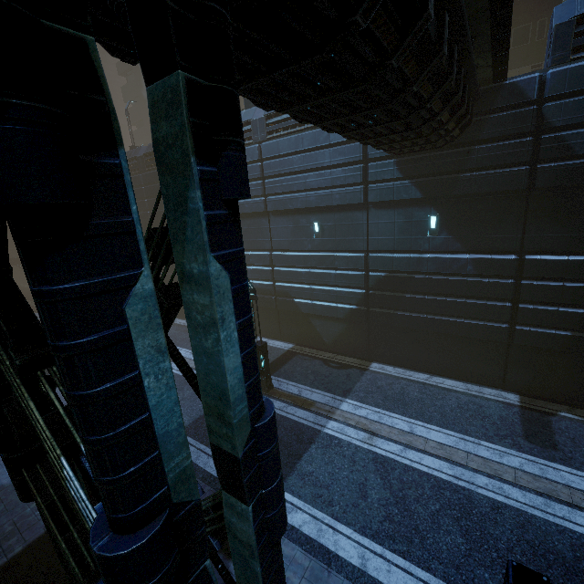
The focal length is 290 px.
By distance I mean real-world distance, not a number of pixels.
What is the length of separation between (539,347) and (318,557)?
35.7ft

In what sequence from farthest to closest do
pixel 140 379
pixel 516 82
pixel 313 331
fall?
pixel 313 331, pixel 516 82, pixel 140 379

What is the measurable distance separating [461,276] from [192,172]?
13229 millimetres

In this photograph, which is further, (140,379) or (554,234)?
(554,234)

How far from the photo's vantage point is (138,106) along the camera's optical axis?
138ft

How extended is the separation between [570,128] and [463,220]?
158 inches

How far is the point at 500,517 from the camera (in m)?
7.77

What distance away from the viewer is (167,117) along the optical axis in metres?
1.65

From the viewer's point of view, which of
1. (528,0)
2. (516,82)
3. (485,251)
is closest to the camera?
(516,82)

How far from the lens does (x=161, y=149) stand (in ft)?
5.68

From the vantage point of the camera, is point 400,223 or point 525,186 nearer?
point 525,186

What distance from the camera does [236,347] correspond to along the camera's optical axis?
206 centimetres

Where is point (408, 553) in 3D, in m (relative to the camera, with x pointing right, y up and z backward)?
(2.85, -6.41, -7.16)

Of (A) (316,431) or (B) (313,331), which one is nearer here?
(A) (316,431)

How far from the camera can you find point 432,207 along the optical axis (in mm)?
12375

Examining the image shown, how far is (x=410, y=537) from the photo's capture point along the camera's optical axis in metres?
7.50

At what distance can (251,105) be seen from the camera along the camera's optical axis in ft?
61.6

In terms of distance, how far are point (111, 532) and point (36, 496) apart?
95.6 inches

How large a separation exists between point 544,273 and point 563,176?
333cm

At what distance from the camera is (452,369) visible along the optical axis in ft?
45.1

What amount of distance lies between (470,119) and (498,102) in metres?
1.22

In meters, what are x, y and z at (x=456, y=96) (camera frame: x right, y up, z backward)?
(3.96, 4.70, -7.02)

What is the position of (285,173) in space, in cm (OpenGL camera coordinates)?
(-37, 635, -1569)
